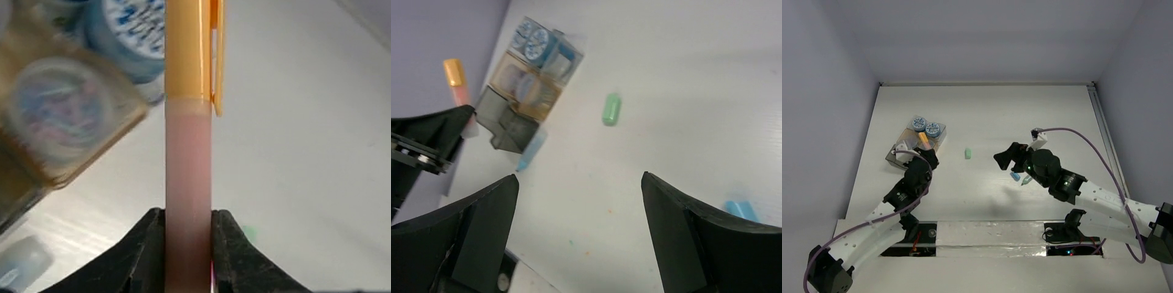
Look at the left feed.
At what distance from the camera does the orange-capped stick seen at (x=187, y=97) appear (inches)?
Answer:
The orange-capped stick seen at (x=187, y=97) sits about 5.0 in away.
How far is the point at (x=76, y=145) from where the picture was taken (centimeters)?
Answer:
About 23.3 cm.
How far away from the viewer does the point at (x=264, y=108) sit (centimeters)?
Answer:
It's roughly 42.3 cm from the lens.
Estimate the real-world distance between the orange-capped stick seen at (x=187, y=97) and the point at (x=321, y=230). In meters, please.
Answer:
The distance is about 0.320 m.
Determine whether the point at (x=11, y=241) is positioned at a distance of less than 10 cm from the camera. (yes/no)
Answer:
no
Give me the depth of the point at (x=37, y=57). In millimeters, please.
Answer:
Roughly 273 mm.
